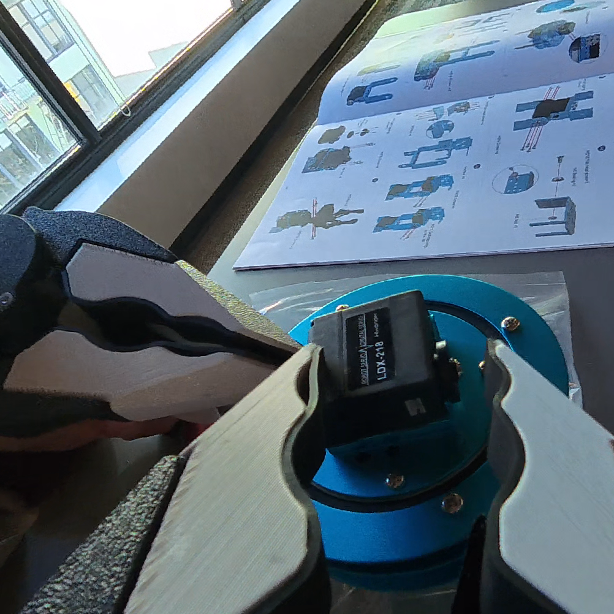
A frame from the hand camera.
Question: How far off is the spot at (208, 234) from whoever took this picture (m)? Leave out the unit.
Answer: 2.22

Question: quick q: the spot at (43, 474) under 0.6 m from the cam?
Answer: Yes

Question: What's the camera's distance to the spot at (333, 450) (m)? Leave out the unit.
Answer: 0.16

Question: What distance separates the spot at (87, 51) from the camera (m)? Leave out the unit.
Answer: 2.30

